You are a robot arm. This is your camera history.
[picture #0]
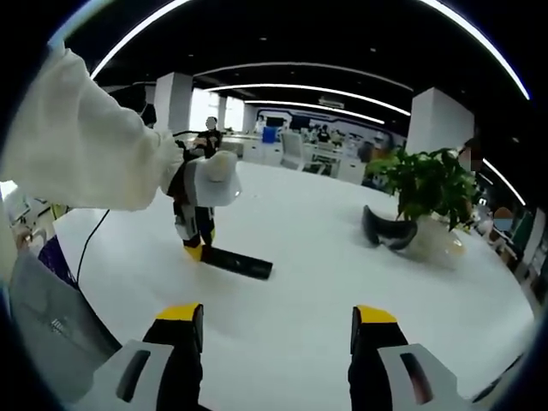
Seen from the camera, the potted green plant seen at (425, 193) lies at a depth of 0.339 m.
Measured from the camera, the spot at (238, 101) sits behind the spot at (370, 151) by 2.143 m.
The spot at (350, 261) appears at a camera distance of 0.366 m.
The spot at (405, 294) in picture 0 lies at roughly 0.276 m from the camera.
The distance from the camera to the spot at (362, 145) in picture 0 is 2.886 m.
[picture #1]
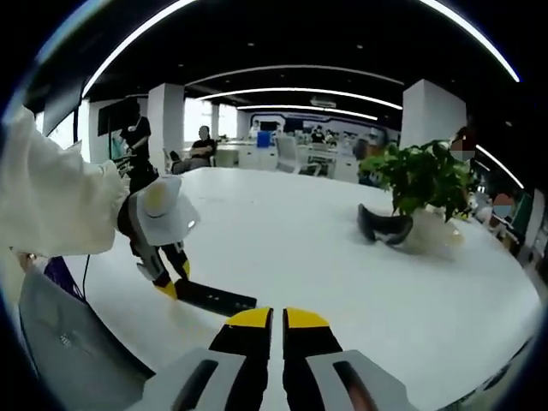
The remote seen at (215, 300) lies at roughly 0.252 m from the camera.
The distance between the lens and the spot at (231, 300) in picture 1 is 0.252 m.
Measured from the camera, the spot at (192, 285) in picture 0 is 0.262 m away.
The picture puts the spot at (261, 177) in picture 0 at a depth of 0.870 m.
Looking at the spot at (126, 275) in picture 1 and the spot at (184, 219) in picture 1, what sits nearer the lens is the spot at (184, 219) in picture 1.
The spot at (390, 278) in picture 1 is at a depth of 0.315 m.
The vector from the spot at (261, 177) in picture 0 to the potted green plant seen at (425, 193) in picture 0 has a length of 0.712 m.
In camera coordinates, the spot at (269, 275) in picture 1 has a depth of 0.329 m.
